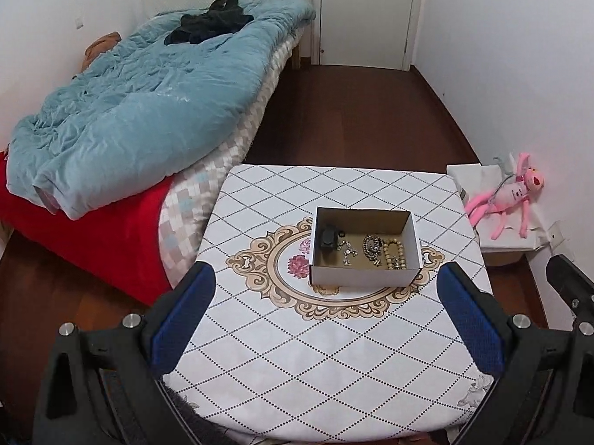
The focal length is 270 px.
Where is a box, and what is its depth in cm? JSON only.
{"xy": [364, 275], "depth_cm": 40.7}
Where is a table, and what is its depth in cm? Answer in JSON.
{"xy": [277, 361], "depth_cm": 34.1}
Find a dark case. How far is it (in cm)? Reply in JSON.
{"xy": [327, 238], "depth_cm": 44.5}
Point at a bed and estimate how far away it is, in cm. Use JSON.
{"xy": [137, 106], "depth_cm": 51.6}
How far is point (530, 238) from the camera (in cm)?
78.3
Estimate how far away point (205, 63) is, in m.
0.745
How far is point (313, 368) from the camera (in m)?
0.337
